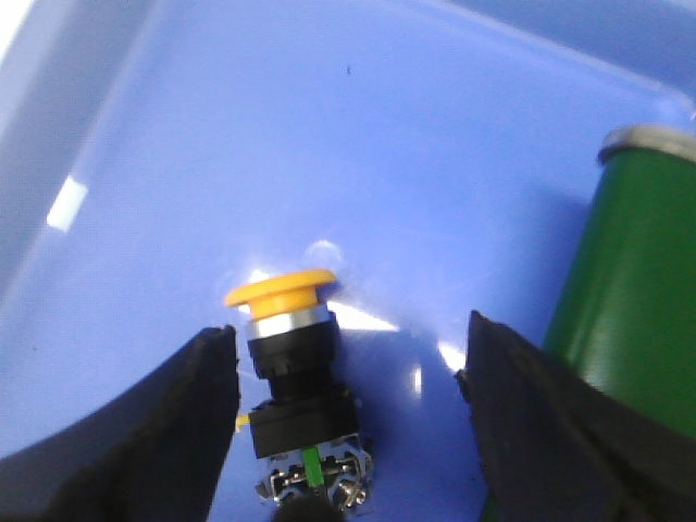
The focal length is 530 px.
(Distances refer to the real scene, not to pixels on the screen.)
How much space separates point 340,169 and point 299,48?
0.181 ft

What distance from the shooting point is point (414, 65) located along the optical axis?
0.722ft

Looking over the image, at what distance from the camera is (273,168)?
0.217 metres

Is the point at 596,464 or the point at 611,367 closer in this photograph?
the point at 596,464

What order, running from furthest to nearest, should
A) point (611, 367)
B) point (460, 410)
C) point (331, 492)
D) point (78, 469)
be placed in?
point (460, 410)
point (331, 492)
point (611, 367)
point (78, 469)

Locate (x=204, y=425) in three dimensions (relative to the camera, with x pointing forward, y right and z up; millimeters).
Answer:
(97, -26, -34)

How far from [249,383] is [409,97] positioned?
0.128 metres

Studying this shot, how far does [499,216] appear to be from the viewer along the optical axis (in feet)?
0.675

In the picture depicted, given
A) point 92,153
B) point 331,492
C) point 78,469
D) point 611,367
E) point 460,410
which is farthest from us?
point 92,153

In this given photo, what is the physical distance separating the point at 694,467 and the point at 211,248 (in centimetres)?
17.6

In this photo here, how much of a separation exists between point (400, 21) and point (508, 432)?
176 millimetres

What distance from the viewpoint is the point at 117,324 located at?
0.203 meters

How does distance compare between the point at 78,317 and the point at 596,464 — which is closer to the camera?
the point at 596,464

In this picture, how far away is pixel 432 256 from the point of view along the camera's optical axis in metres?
0.206

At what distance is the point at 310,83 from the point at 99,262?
110mm

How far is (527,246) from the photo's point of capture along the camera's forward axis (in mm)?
202

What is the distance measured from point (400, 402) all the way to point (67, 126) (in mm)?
164

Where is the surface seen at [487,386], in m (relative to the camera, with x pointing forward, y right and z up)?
(0.114, 0.029, -0.032)

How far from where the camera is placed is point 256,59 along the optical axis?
0.225 metres

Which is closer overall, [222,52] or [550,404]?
[550,404]

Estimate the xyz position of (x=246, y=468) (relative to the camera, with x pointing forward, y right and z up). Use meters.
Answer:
(0.194, -0.037, -0.084)

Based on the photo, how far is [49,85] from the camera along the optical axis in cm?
19.5

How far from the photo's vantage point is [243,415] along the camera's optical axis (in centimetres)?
19.1
